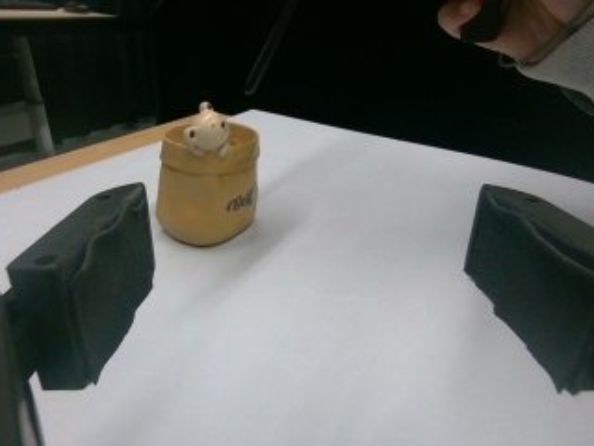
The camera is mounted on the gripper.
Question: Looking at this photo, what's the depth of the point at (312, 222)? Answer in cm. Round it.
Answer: 36cm

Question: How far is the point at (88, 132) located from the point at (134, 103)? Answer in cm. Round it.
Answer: 34cm

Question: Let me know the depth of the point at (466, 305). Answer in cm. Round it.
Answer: 27cm

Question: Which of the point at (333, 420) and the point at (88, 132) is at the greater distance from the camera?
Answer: the point at (88, 132)

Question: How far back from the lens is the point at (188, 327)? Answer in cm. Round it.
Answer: 23cm

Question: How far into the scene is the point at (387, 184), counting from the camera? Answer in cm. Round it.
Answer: 45cm

